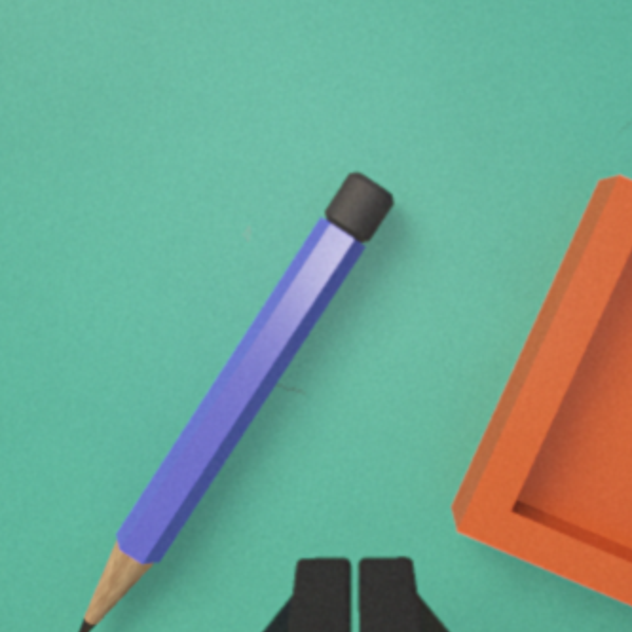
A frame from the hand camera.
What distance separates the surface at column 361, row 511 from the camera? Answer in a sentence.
The camera's distance to the surface at column 361, row 511 comes out to 5.3in.
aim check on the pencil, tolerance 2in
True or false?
true
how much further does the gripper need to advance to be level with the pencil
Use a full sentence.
To be level with the pencil, the gripper must still advance 1.0in.
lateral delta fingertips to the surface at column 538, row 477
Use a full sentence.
The side offset from the fingertips to the surface at column 538, row 477 works out to 1.2in to the right.
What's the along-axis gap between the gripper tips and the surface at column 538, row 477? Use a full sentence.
Looking down the gripper's axis, the fingertips are behind the surface at column 538, row 477 by 1.0in.
